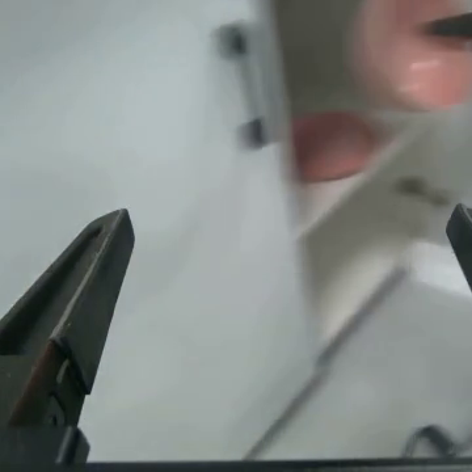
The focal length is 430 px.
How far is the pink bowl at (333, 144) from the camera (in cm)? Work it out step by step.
Actual size ~ 11.5 cm
Edge pixels: (295, 150), (376, 139)
Apparent size = sqrt((376 - 295)**2 + (150 - 139)**2) = 82 px
Depth = focal length * actual size / apparent size = 430 * 11.5 / 82 = 60.3 cm
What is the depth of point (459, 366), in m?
0.799
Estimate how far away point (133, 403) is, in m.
0.405
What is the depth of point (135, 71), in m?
0.266
